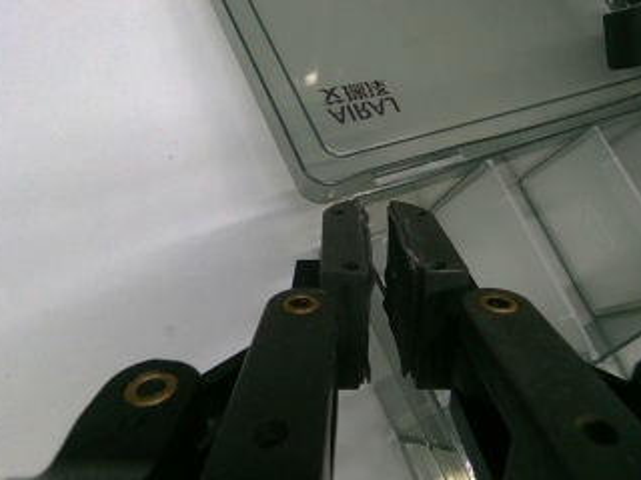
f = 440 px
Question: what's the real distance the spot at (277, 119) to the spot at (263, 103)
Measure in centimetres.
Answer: 1.1 centimetres

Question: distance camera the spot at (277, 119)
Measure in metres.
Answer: 0.141 metres

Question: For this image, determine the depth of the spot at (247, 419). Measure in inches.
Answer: 2.1 inches

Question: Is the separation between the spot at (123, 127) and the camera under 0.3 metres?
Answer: yes

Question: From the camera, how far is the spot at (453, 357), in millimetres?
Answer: 80 millimetres

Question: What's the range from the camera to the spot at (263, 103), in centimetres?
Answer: 14.7 centimetres

